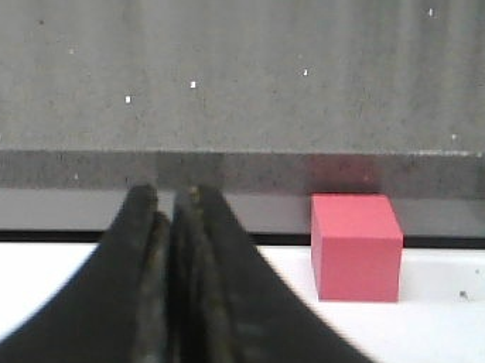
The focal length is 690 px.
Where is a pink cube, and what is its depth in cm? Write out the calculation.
Pixel: (355, 230)
Edges: (355, 300), (357, 196)
Size in the image = √((357 − 355)² + (300 − 196)²) = 104 px
Actual size ≈ 8.0 cm
Distance = focal length × actual size / size in the image = 690 × 8.0 / 104 = 53.1 cm
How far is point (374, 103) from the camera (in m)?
0.66
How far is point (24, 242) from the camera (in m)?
0.63
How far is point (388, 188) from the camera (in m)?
0.58
